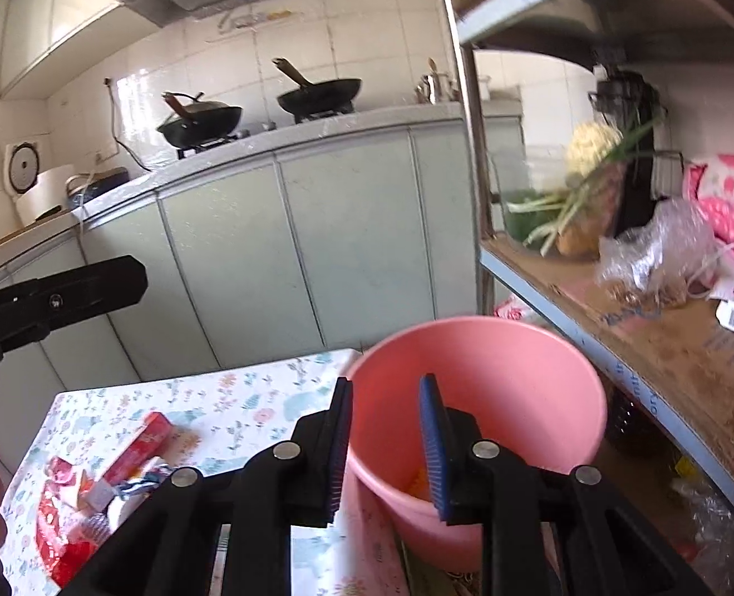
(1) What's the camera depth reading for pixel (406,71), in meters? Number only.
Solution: 1.29
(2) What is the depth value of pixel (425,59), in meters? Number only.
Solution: 1.27
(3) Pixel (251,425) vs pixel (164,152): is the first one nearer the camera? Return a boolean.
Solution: true
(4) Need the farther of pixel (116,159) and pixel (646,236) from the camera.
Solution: pixel (116,159)
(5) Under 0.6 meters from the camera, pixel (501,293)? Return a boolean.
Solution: false
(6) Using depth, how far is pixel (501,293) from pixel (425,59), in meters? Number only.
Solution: 1.10
